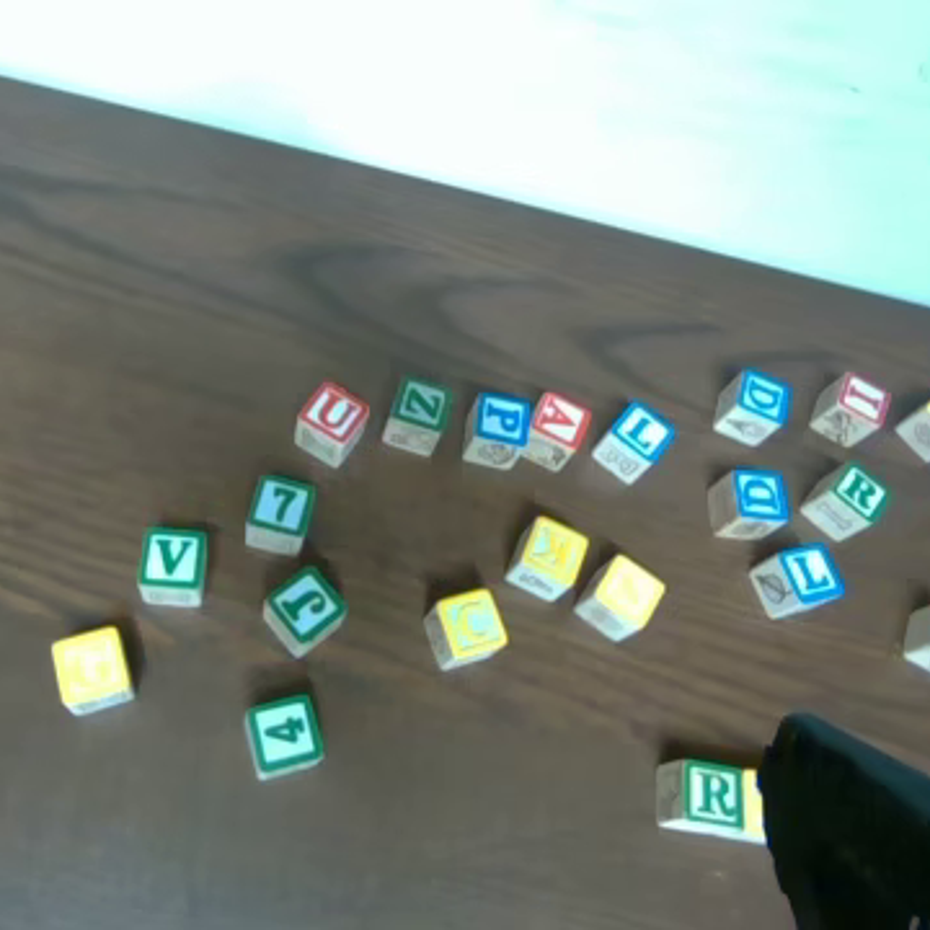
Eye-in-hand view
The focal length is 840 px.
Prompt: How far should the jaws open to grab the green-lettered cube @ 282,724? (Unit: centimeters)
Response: 3.2cm

